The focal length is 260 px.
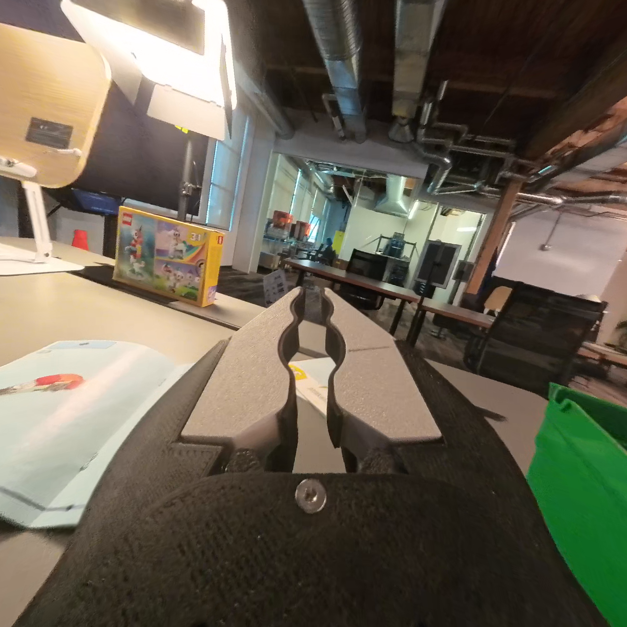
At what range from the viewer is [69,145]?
0.413m

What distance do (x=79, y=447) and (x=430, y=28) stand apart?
335.8cm

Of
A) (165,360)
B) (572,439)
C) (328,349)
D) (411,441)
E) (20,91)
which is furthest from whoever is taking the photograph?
(20,91)

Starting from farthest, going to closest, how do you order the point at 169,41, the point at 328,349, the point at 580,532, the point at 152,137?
the point at 152,137 → the point at 169,41 → the point at 580,532 → the point at 328,349

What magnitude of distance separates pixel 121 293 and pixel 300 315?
0.466m

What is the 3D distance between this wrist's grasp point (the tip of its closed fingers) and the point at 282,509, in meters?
0.116

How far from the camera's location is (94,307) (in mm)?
380

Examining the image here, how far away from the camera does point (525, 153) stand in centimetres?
379.1

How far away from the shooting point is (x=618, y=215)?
482.6 centimetres

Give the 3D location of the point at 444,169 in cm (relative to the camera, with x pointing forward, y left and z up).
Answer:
(428.7, -214.2, 234.4)

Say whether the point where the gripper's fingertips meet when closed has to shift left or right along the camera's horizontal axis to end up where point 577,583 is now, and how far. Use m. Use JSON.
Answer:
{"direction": "right", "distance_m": 0.044}

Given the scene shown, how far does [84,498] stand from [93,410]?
6.7 cm

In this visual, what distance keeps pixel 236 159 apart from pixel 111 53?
5.046 meters

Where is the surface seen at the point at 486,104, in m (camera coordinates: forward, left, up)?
(3.544, -2.325, 2.818)

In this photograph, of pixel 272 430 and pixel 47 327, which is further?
pixel 47 327

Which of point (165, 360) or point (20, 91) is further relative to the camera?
point (20, 91)

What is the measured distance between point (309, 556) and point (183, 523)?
2.3 cm

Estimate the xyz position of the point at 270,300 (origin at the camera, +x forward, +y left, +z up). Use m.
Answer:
(2.567, 0.419, 0.126)

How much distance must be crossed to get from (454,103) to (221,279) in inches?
164.13

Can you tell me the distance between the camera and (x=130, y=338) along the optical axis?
0.321 meters

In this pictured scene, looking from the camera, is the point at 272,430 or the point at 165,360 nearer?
the point at 272,430

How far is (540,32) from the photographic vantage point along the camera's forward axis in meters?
2.607

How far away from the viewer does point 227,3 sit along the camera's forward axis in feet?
9.156

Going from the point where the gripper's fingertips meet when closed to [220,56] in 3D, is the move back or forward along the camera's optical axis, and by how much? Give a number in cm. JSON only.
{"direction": "forward", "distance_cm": 29.2}

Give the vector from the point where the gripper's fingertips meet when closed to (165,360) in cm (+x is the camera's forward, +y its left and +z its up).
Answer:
(12.8, 15.8, -6.3)

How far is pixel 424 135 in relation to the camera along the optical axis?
3.922 metres

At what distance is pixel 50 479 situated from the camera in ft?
0.477
